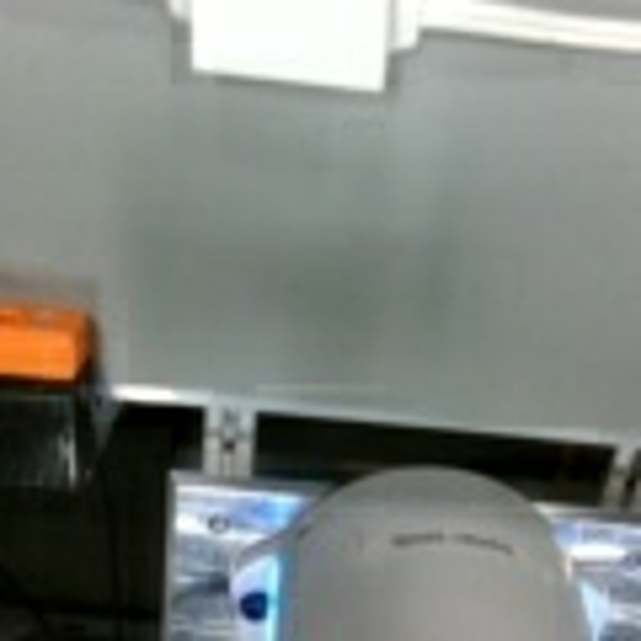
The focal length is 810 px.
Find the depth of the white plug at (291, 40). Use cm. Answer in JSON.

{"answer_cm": 17.8}

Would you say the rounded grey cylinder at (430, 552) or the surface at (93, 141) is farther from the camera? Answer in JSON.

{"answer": "rounded grey cylinder at (430, 552)"}

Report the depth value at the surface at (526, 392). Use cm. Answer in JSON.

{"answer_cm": 24.5}

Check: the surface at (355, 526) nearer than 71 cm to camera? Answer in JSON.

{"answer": true}

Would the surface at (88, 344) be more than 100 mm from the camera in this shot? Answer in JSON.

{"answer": true}

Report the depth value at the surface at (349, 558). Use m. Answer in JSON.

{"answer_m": 0.346}

